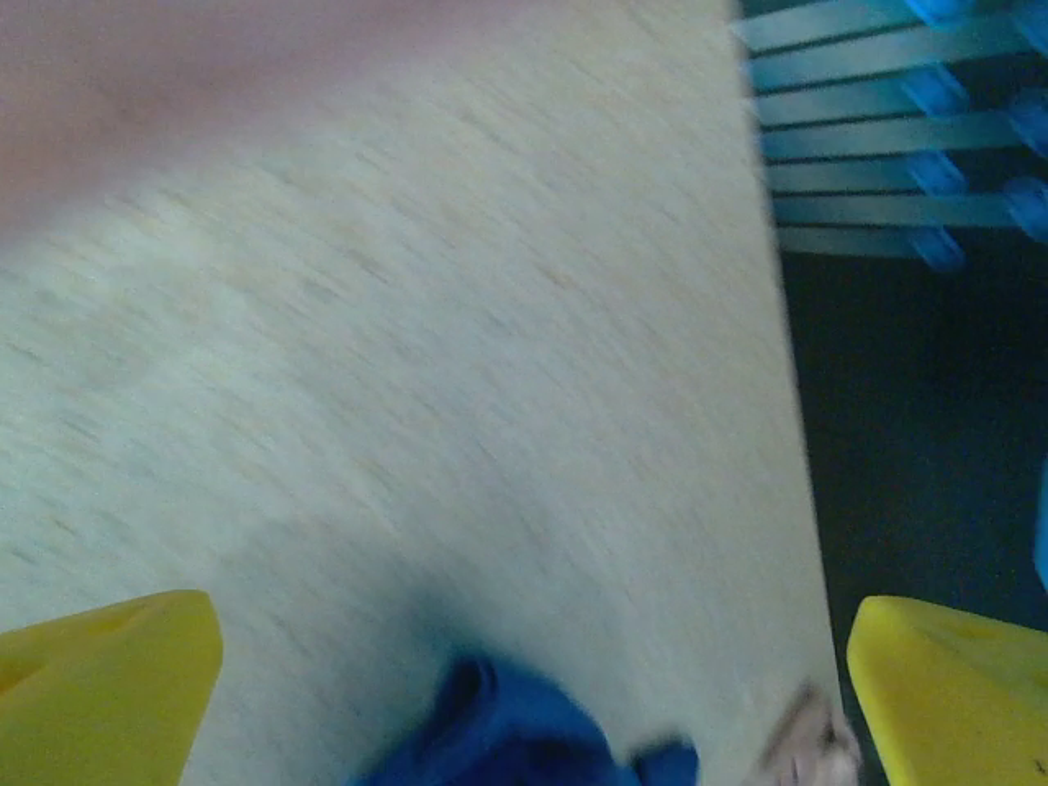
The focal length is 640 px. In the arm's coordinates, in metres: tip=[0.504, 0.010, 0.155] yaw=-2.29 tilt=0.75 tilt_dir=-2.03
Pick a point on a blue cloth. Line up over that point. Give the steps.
Blue cloth: pixel (503, 727)
Going straight down, the gripper lands at: (227, 403)
Offset right in the picture ≈ 0.083 m
Offset up in the picture ≈ -0.159 m
Picture right, in the arm's axes = (cos(yaw), sin(yaw)) = (cos(-2.29), sin(-2.29)) = (-0.659, -0.752)
Picture up, in the arm's axes = (-sin(yaw), cos(yaw)) = (0.752, -0.659)
Move = offset right · picture right + offset up · picture up = 0.083 · (-0.659, -0.752) + (-0.159) · (0.752, -0.659) = (-0.174, 0.042) m
Target = tip + move = (0.504, 0.010) + (-0.174, 0.042) = (0.330, 0.052) m
Length of the move = √((-0.174)² + 0.042²) = 0.179 m
Already lined up (within 0.02 m)? 0.179 ≥ 0.02, so no
